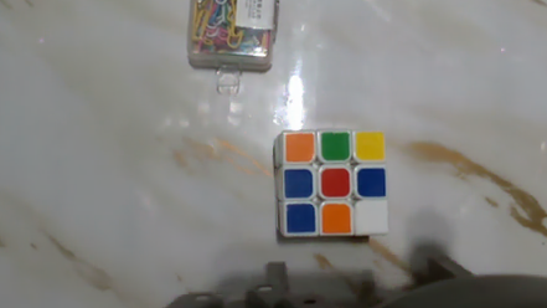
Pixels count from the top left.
Along the viewing direction, how far away is the point at 325,109?
A) 13cm
B) 21cm
C) 35cm
=> C) 35cm
How much distance separates the camera from the point at 382,81?
A) 162cm
B) 35cm
C) 75cm
=> B) 35cm
Roughly how far is the point at 382,81 from the point at 6,8 in the actual scene?
A) 55cm
B) 24cm
C) 36cm
D) 84cm
=> B) 24cm
How far does the point at 273,139 lie from the point of view of this shot?
A) 49cm
B) 35cm
=> B) 35cm
Estimate the camera's range to the point at 304,244.
A) 64cm
B) 34cm
=> B) 34cm
Estimate the camera's range to the point at 46,239.
A) 13cm
B) 55cm
C) 34cm
D) 21cm
=> C) 34cm
From the viewpoint of this shot, is the point at 6,8 under 79cm away?
A) No
B) Yes
=> B) Yes
